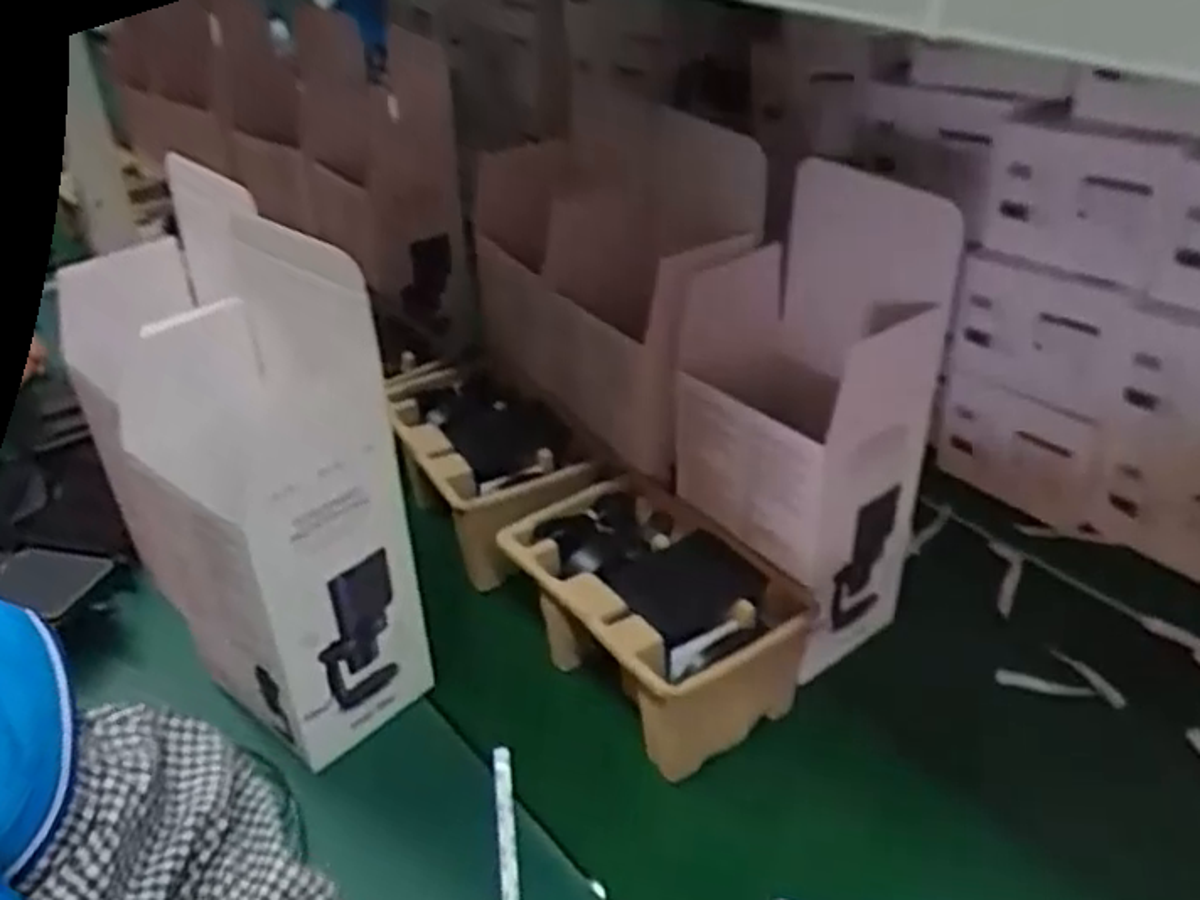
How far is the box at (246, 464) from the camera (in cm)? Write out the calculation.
Edge pixels: (168, 155), (383, 726)
Real span ≈ 45.4 cm
Span in pixels = √((383 - 168)² + (726 - 155)²) = 610 px
Focal length ≈ 1020 px
Depth = focal length · real span / span in pixels = 1020 · 45.4 / 610 = 75.9 cm
